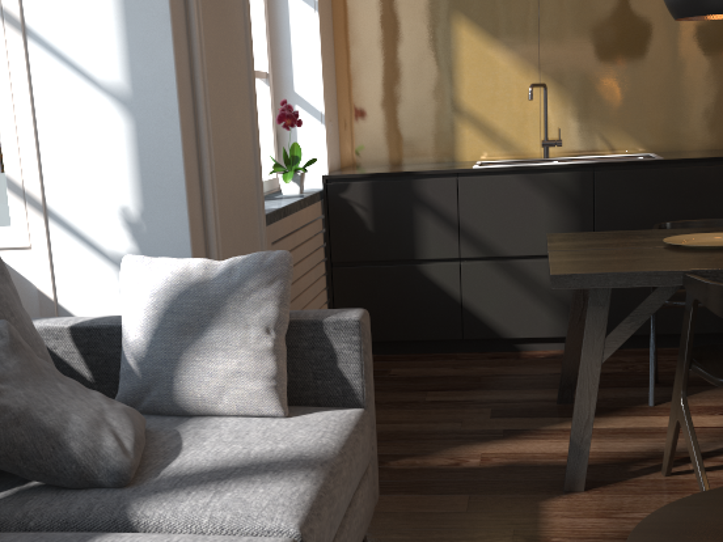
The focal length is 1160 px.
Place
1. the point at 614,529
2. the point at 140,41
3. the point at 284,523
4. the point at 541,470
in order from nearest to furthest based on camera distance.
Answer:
the point at 284,523 → the point at 614,529 → the point at 140,41 → the point at 541,470

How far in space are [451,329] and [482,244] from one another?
0.44 meters

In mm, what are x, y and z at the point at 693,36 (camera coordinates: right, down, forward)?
(1662, -1167, 5956)

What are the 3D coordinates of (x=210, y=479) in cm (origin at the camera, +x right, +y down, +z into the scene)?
(-32, 45, 244)

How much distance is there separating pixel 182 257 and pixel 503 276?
7.74ft

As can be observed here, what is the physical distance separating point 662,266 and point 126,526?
6.29 feet

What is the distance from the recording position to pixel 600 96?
606cm

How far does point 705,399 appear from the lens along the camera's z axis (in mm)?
4537

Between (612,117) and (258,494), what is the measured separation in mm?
4187

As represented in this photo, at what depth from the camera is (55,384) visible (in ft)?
8.63

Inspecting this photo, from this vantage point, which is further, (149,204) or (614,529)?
(149,204)

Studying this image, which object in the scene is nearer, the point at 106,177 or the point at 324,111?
the point at 106,177

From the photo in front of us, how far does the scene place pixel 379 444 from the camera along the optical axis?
4.16 metres

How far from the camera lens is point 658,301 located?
3501mm

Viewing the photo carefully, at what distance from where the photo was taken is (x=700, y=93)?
19.7 feet

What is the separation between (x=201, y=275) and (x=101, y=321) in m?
0.37

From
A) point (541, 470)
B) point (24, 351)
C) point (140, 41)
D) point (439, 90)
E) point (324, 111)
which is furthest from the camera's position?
point (439, 90)

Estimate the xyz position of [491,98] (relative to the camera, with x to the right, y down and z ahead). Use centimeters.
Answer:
(68, -89, 614)

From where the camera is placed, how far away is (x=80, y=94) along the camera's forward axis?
3.51 metres

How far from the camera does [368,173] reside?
18.3ft

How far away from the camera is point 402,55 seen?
6174 mm

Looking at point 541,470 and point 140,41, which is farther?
point 541,470

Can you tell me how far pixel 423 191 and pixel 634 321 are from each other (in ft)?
7.12
